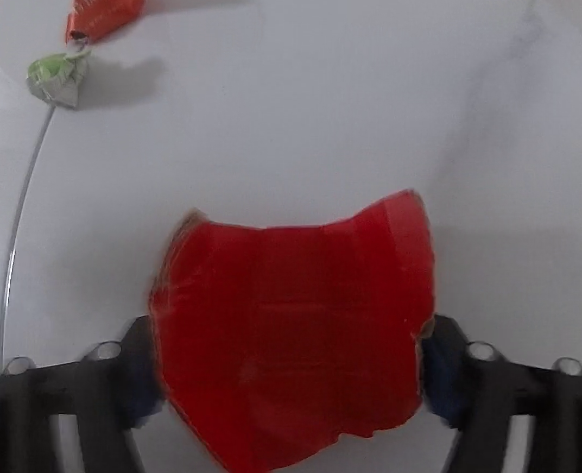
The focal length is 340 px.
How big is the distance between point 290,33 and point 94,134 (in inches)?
4.42

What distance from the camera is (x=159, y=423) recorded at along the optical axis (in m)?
0.12

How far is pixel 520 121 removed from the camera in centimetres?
13.7

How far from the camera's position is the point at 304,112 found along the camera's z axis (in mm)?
140

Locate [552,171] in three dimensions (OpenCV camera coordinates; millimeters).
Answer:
(135, -29, 131)

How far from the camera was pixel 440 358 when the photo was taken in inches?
3.11

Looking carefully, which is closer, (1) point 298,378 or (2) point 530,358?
(1) point 298,378

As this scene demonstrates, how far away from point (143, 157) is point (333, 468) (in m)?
0.16

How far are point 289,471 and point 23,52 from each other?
300 millimetres

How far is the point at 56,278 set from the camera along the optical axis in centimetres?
12.9

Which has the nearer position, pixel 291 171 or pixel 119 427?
pixel 119 427

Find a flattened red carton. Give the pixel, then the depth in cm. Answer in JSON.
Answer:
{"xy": [293, 320], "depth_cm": 8.5}

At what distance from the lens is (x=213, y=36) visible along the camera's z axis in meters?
0.15

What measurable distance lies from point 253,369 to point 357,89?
0.12 meters

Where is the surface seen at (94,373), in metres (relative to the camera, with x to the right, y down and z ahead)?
(-0.047, 0.035, 0.067)

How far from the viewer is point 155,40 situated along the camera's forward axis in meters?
0.15

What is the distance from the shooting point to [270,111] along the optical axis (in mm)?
140

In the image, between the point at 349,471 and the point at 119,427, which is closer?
the point at 119,427
